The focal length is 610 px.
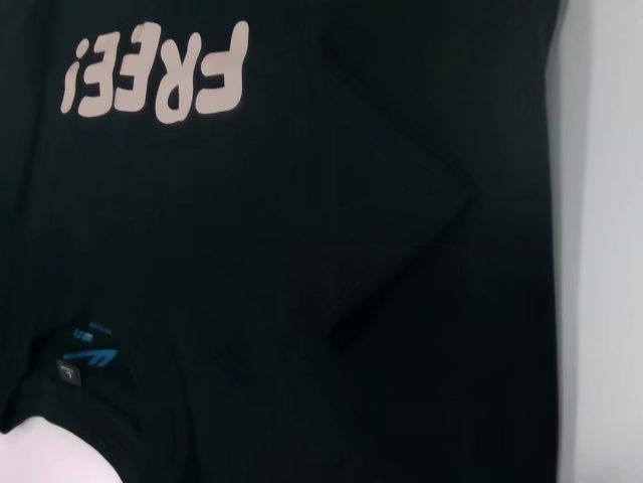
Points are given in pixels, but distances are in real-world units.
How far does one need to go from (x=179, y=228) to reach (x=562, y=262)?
0.641 ft

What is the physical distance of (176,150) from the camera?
0.34 metres

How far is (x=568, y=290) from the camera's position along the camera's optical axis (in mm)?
204

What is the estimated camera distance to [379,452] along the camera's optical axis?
23.2 centimetres

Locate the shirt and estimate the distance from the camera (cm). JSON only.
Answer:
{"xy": [302, 253], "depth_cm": 26.8}

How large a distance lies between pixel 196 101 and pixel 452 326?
0.634ft

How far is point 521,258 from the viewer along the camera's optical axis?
213 millimetres

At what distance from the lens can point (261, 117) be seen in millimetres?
301

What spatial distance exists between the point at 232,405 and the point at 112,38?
10.06 inches

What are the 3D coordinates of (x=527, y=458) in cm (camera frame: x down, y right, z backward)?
(7.1, 6.6, -20.2)

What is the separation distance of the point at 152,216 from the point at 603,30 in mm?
237

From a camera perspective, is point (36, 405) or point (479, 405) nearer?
point (479, 405)

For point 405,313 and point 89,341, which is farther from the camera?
point 89,341

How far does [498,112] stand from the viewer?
22.6cm

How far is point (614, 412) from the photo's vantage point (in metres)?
0.19

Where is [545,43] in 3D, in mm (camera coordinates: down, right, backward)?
(-71, 78, -220)

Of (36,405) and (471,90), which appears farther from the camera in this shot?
(36,405)

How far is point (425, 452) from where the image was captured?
0.729 feet
